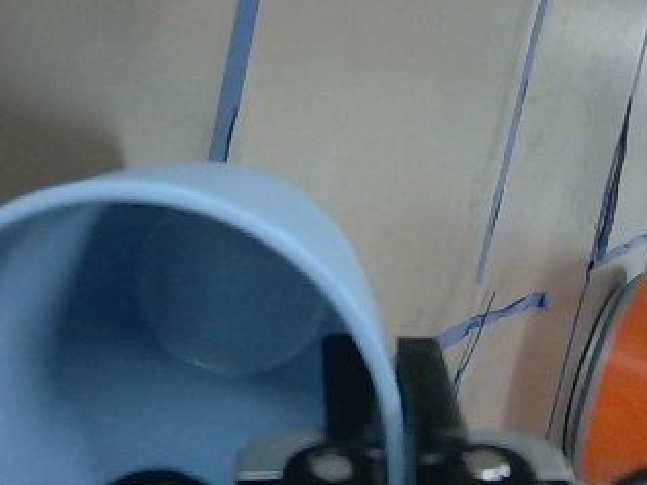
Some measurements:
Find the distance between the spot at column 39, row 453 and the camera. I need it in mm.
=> 184 mm
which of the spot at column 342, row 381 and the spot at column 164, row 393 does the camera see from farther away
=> The spot at column 164, row 393
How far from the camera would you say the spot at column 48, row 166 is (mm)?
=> 212 mm
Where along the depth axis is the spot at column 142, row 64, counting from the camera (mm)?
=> 227 mm
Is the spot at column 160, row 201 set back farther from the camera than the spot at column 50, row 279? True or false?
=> False
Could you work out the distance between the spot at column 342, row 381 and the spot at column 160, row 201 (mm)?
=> 37 mm
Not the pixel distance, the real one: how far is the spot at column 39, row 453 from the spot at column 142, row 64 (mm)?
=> 94 mm
